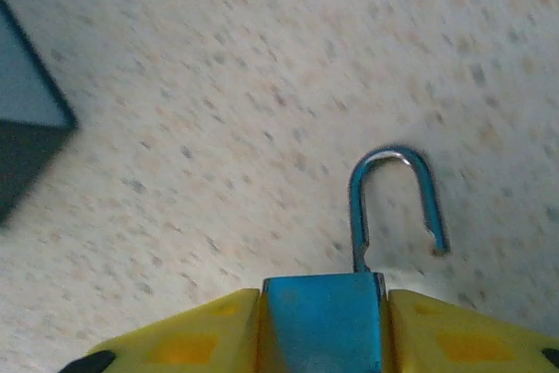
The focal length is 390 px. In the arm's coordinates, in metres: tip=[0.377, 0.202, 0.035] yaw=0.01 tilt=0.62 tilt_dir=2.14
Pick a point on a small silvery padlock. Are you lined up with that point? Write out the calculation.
Small silvery padlock: pixel (323, 340)
Spot straight below the gripper: (325, 309)
Offset right in the image ≈ 0.004 m
Offset up in the image ≈ -0.002 m
Image right, in the arm's axes = (cos(yaw), sin(yaw)) = (cos(0.01), sin(0.01)) = (1.000, 0.010)
Image up, in the arm's axes = (-sin(yaw), cos(yaw)) = (-0.010, 1.000)
Move = offset right × image right + offset up × image up = 0.004 × (1.000, 0.010) + (-0.002) × (-0.010, 1.000) = (0.004, -0.002) m
Goal = tip + move = (0.377, 0.202) + (0.004, -0.002) = (0.381, 0.200) m
Distance to move = √(0.004² + (-0.002)²) = 0.004 m
Lined up (within 0.02 m)? 0.004 < 0.02, so yes
